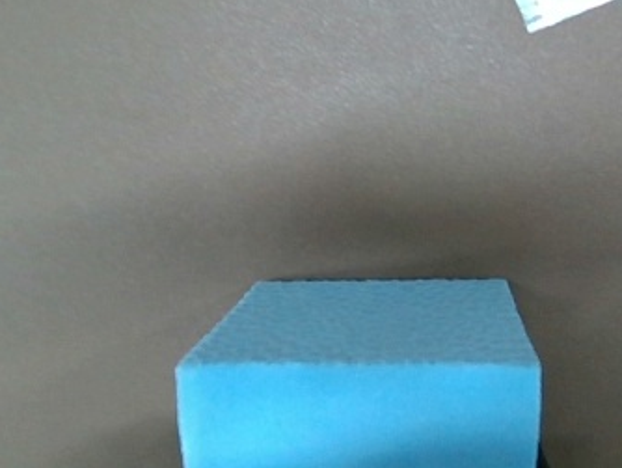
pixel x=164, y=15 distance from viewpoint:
16.3 cm
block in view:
Yes
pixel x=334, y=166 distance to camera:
16.2 cm
